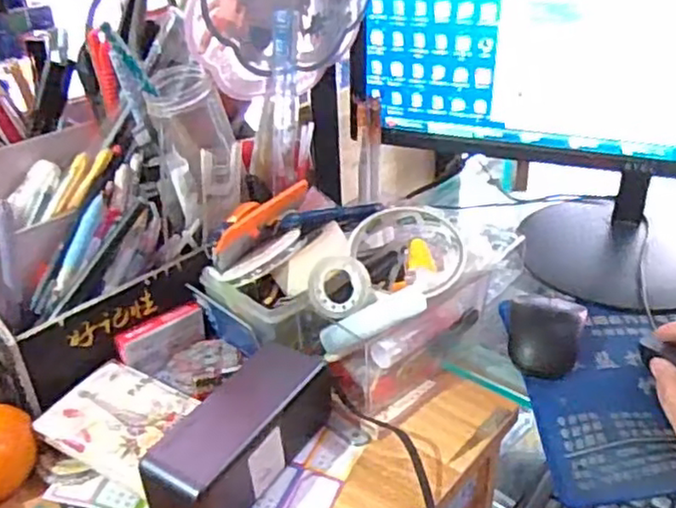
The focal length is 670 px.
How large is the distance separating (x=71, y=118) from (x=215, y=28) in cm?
15.2

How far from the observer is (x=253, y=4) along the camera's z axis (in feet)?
1.61

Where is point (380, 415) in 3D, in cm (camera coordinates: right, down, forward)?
(3.0, 11.2, 46.7)

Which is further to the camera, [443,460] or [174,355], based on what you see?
[174,355]

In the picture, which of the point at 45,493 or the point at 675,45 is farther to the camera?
the point at 675,45

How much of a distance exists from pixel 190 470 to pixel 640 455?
282mm

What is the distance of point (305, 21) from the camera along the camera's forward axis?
1.724ft

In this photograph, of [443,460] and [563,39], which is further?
[563,39]

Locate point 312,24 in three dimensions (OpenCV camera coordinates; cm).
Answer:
(-2.0, -18.1, 53.1)

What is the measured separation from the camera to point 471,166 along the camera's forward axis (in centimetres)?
82.5

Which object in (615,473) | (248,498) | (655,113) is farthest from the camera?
(655,113)

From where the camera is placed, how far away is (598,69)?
0.56m

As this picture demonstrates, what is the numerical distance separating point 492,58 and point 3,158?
40.3 cm

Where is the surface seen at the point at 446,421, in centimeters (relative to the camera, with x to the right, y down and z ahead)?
(7.6, 11.7, 47.1)

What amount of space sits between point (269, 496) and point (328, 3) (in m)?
0.37

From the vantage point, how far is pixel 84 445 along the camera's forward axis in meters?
0.43

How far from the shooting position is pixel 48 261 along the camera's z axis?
1.615ft

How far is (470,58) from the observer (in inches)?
23.17

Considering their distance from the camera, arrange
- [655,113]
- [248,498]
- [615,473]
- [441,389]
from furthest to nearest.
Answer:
1. [655,113]
2. [441,389]
3. [615,473]
4. [248,498]

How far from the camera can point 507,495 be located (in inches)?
25.25

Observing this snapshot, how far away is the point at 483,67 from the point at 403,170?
0.689ft

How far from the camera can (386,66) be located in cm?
62.1

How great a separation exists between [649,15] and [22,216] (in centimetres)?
50.4
